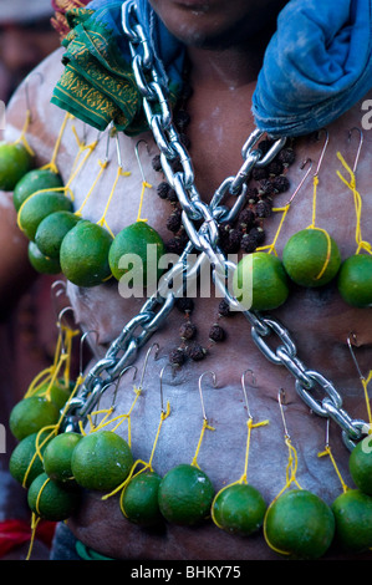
the black bead necklace observed depth:
98.0 cm
the green lime at column 300, row 524 to the green patterned cloth at column 100, row 74 straight line:
38.3 cm
viewer distance to the green patterned cloth at column 100, row 74:
100.5 cm
the lime tied with string at column 240, row 494 range from camera:
91.4 cm
